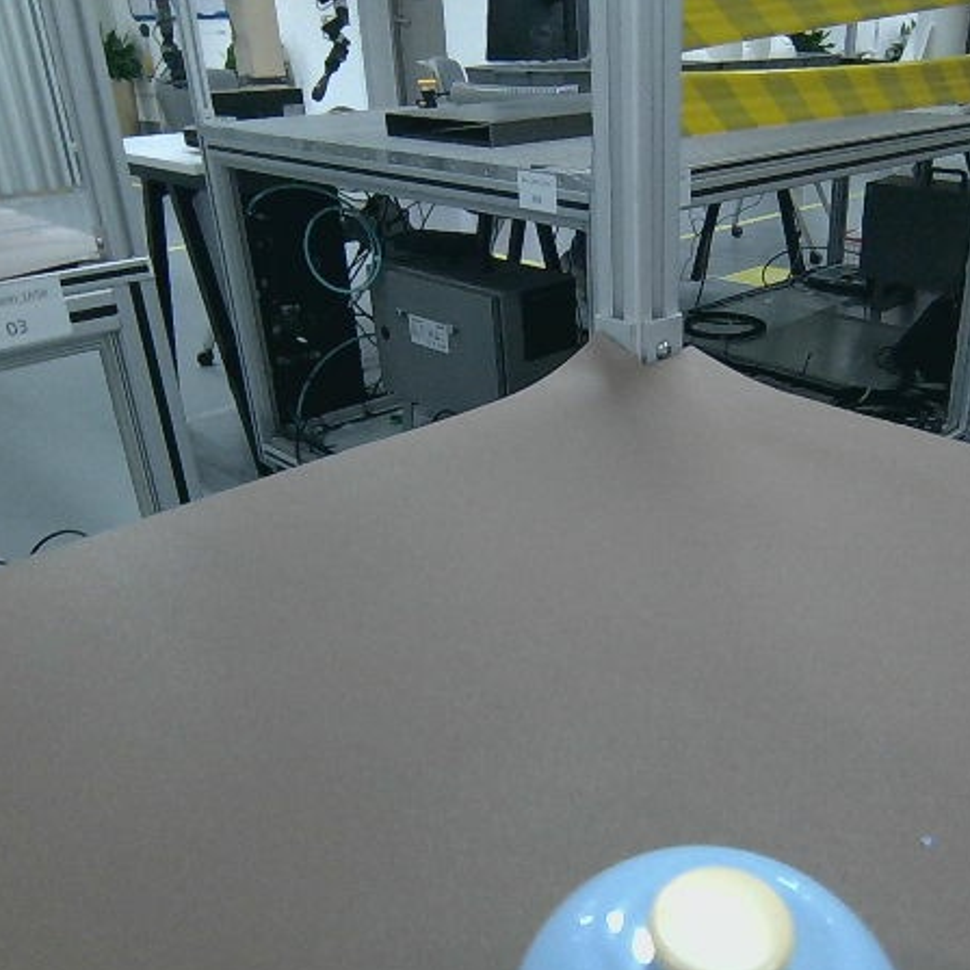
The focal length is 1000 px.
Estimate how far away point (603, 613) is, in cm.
32.0
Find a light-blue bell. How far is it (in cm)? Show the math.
Location: (715, 949)
Edges: (535, 940), (875, 940)
Size in pixels = 875 - 535 = 340 px
Physical size ≈ 5.3 cm
Distance = focal length * physical size / size in pixels = 1000 * 5.3 / 340 = 15.6 cm
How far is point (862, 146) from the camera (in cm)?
164.5
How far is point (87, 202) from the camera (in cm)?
91.0
